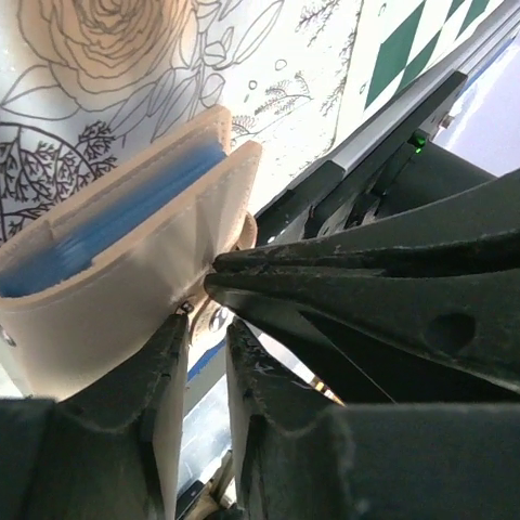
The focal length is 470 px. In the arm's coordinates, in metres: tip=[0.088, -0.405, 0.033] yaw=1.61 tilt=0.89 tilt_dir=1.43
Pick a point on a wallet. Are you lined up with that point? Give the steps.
Wallet: at (102, 268)
Where the gripper would land if it went straight down: (156, 286)
Gap right in the image ≈ -0.022 m
Gap up in the image ≈ 0.050 m
Image right, in the arm's axes = (cos(yaw), sin(yaw)) = (cos(1.61), sin(1.61)) = (-0.039, 0.999)
Image up, in the arm's axes = (-sin(yaw), cos(yaw)) = (-0.999, -0.039)
Move = gap right * image right + gap up * image up = -0.022 * (-0.039, 0.999) + 0.050 * (-0.999, -0.039) = (-0.049, -0.024) m
Goal = tip + move = (0.088, -0.405) + (-0.049, -0.024) = (0.039, -0.429) m
Distance to move = sqrt((-0.049)^2 + (-0.024)^2) = 0.055 m
Lined up (within 0.02 m)? 0.055 >= 0.02, so no
